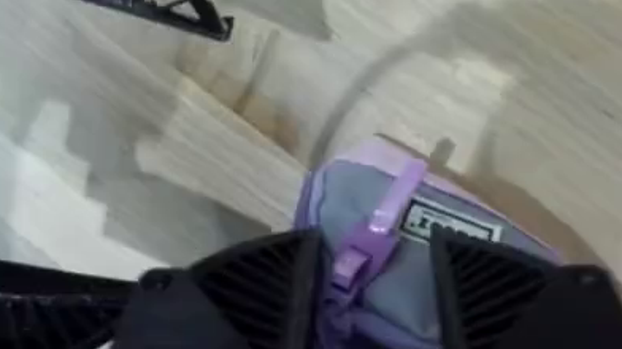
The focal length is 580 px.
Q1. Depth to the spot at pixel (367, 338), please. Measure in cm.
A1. 21.0

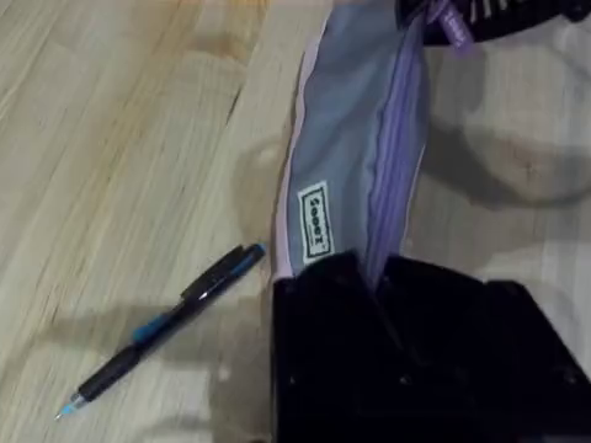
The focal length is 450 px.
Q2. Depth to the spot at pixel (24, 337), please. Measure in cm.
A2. 24.1

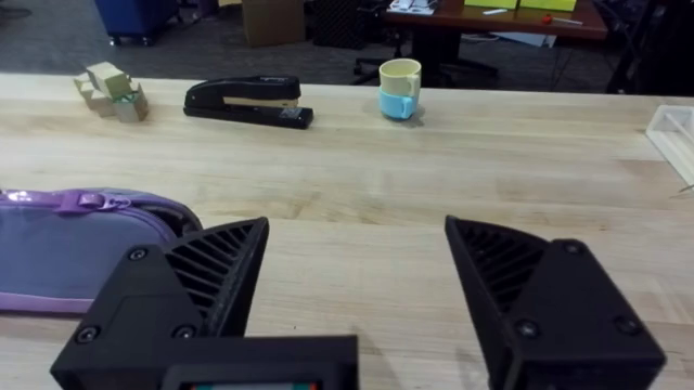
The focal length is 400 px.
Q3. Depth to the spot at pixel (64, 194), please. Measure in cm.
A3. 28.3

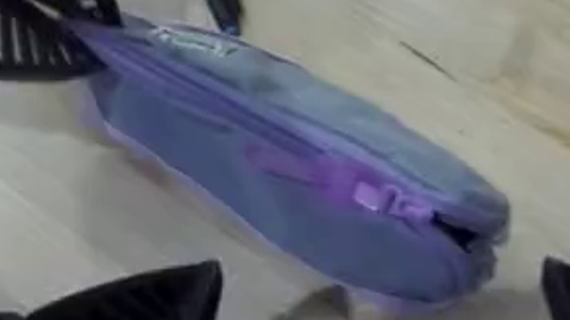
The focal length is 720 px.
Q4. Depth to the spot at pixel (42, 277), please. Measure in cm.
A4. 39.6

